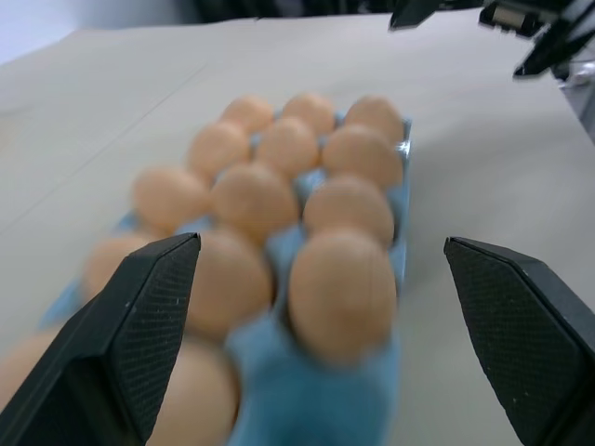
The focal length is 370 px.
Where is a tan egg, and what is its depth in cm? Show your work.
Position in the image: (341, 278)
Endpoints: (288, 297), (396, 297)
Size in pixels = 396 - 288 = 108 px
Actual size: about 3.9 cm
Distance from the camera = focal length * actual size / size in pixels = 370 * 3.9 / 108 = 13.4 cm
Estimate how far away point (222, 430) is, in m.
0.113
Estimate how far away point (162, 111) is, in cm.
40.4
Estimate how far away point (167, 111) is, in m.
0.402
